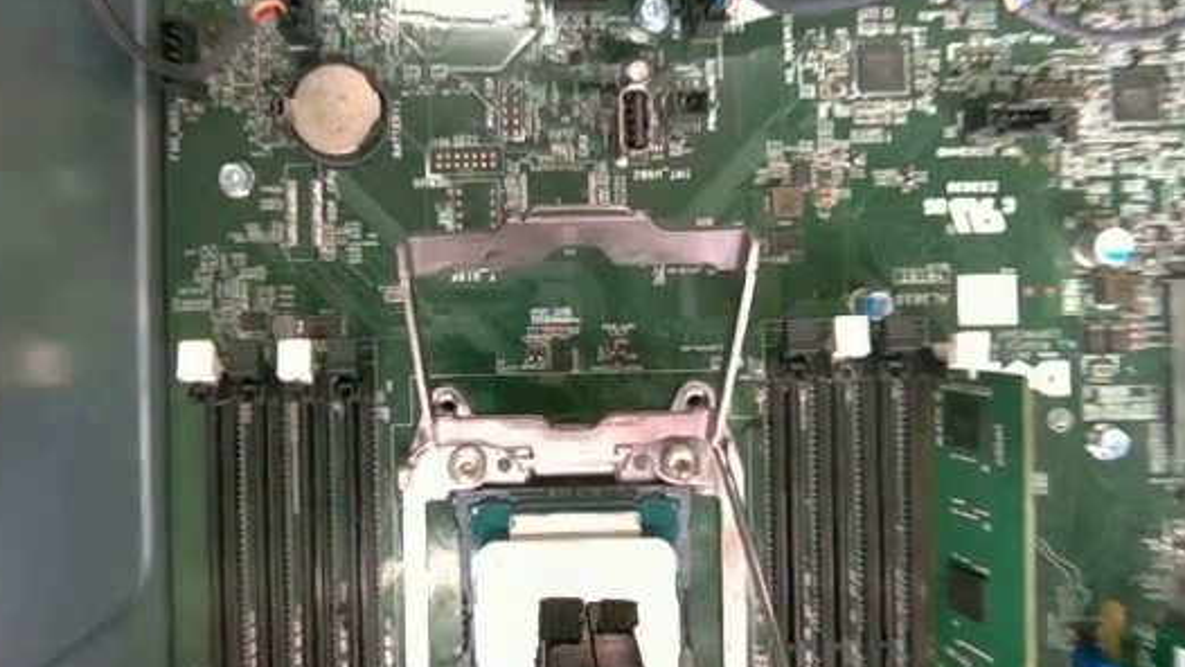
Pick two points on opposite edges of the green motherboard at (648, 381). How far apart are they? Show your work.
Physical size ≈ 21.8 cm
Edges: (181, 381), (1170, 381)
Apparent size = 1170 - 181 = 989 px
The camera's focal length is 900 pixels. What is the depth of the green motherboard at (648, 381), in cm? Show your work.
Depth = focal length · physical size / apparent size = 900 · 21.8 / 989 = 19.8 cm
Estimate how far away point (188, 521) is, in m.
0.198
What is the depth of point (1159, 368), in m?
0.200
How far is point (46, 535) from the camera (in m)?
0.154
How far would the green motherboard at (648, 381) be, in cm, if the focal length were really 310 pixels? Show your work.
Depth = focal length · physical size / apparent size = 310 · 21.8 / 989 = 6.8 cm
